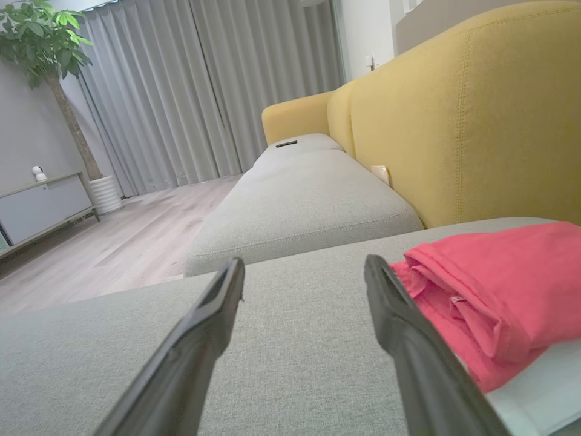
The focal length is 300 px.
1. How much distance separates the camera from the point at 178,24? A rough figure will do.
3.4 meters
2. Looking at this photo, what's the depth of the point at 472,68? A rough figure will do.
0.5 meters
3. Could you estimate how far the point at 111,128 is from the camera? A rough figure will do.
3.7 meters
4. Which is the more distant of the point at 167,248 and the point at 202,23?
the point at 202,23
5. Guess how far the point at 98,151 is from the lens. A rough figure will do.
3.7 meters
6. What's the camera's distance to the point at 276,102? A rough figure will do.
3.6 meters
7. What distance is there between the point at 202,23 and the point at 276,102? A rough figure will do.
1.1 meters
